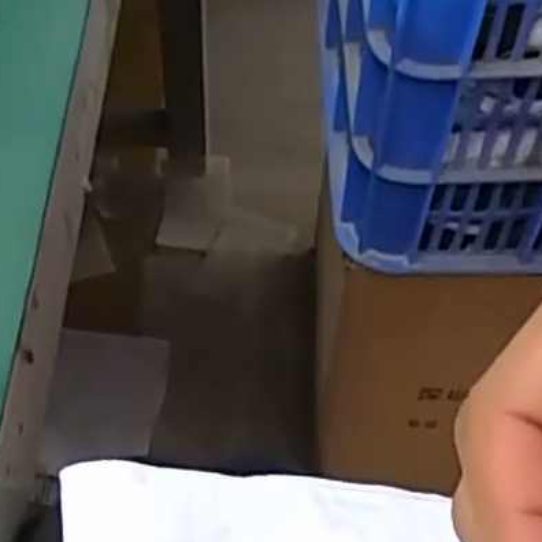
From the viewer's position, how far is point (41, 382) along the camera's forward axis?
11.24 inches

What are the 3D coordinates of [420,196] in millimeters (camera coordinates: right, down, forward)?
(101, -50, 661)

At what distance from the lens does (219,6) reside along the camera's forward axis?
1.624m

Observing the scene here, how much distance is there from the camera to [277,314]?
3.734ft

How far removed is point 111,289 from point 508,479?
1.063 m

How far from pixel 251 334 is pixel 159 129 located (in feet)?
1.029

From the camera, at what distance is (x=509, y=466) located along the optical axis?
157 mm

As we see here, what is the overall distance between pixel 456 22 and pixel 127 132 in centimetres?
75.6

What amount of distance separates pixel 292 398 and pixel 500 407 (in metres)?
0.954

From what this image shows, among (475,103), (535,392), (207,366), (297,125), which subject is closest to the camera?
(535,392)

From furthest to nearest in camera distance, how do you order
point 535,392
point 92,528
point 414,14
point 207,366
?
point 207,366 > point 414,14 > point 92,528 > point 535,392

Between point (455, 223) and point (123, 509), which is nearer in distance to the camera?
point (123, 509)

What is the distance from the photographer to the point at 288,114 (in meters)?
1.402

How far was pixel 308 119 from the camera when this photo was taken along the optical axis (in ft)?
4.561

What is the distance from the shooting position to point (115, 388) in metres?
1.103

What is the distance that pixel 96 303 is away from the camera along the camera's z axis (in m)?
1.151

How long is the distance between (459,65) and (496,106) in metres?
0.051

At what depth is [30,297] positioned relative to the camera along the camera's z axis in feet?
0.948

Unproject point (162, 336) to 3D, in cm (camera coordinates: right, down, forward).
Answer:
(-13.0, 7.8, 110.5)

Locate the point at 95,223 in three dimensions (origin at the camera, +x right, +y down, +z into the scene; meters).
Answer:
(-0.236, -0.063, 1.243)

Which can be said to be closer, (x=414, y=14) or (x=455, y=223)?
(x=414, y=14)

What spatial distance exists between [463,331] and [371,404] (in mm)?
118

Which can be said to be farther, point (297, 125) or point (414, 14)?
point (297, 125)
